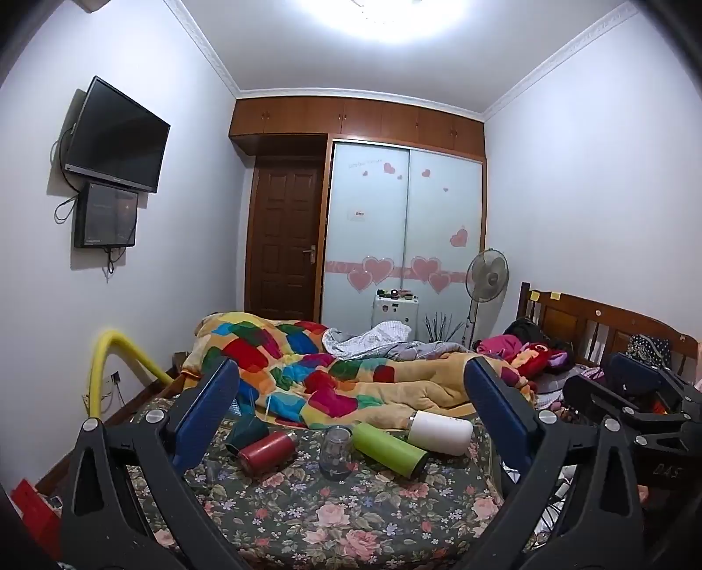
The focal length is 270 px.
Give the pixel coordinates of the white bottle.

(441, 432)

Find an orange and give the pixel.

not visible

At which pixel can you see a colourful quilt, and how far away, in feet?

(316, 373), 3 feet

